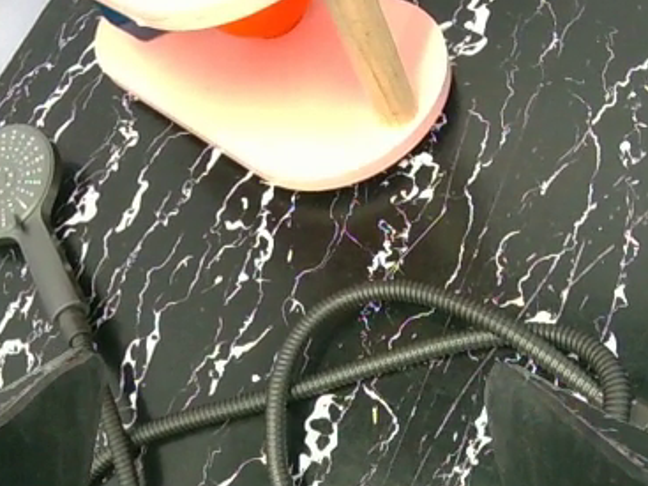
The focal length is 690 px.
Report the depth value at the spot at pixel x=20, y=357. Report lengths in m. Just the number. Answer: 0.559
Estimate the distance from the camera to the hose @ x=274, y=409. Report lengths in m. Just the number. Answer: 0.429
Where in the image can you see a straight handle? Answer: x=48, y=269
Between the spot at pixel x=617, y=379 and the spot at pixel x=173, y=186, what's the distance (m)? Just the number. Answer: 0.382
